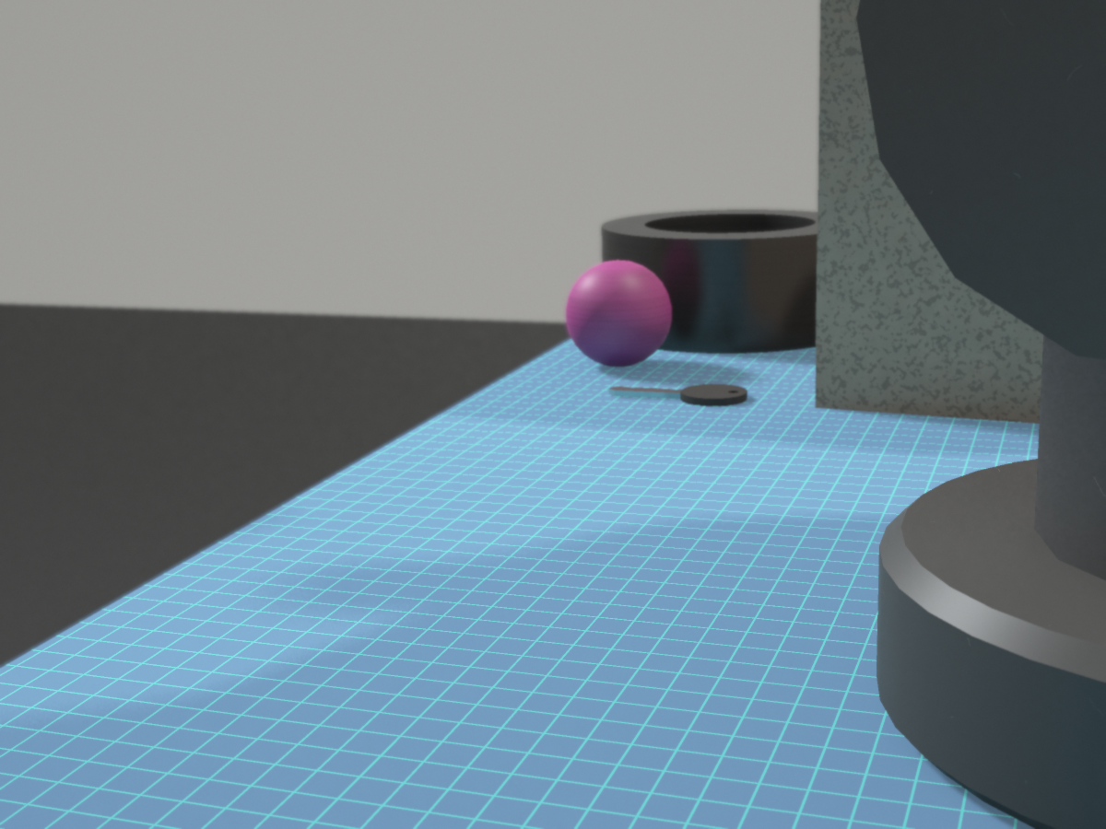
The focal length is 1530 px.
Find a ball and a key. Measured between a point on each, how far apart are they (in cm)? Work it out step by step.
Ball: pixel (618, 313), depth ≈ 59.5 cm
Key: pixel (690, 394), depth ≈ 55.4 cm
Gap in the image plane ≈ 4.0 cm
Depth gap = 59.5 − 55.4 = 4.1 cm
Straight-line distance = √(gap in the image plane² + depth gap²) = √(4.0² + 4.1²) = 5.7 cm
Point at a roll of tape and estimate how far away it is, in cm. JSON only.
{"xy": [727, 275], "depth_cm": 63.2}
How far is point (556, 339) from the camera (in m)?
5.22
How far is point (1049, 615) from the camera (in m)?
0.25
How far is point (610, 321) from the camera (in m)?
0.60
